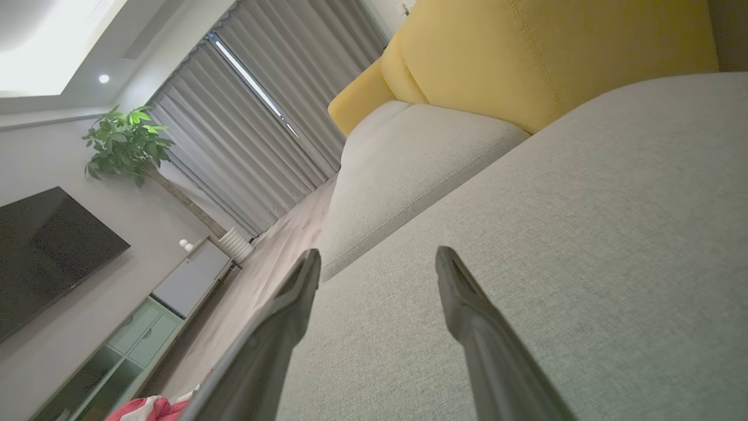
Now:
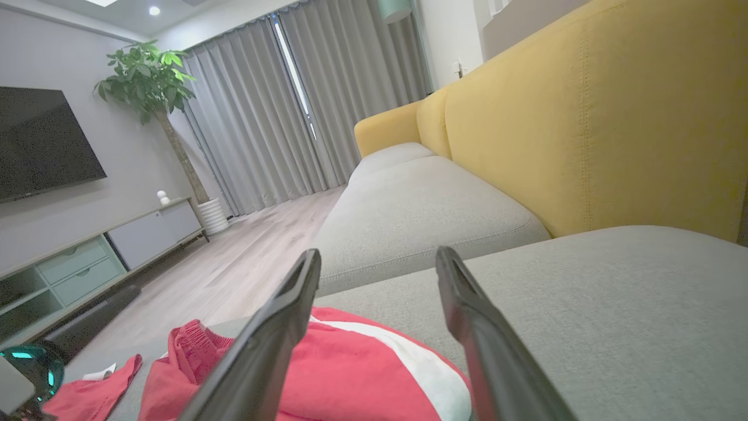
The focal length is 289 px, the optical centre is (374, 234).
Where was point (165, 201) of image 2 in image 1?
[189, 247]
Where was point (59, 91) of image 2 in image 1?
[57, 187]
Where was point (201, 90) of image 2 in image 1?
[176, 134]
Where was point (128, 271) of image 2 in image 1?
[184, 319]
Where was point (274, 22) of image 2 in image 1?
[214, 41]
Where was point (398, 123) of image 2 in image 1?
[367, 88]
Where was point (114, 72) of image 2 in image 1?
[95, 150]
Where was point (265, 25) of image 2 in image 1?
[207, 48]
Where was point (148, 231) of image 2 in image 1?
[186, 278]
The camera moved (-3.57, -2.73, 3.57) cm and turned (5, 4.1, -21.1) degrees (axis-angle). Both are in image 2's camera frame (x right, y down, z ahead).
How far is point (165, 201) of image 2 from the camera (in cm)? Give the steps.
Same point in image 1: (189, 247)
Lens distortion: small
Without the rotation = (189, 247) rotated by (-5, -4.1, 21.1) degrees = (163, 198)
Disparity in y = 198 - 201 = -3 px, too small to triangulate
Depth by eye ≈ 267.8 cm
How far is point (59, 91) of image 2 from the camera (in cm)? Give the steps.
Same point in image 1: (57, 187)
Lens distortion: too large to triangulate
Depth by eye ≈ 202.5 cm
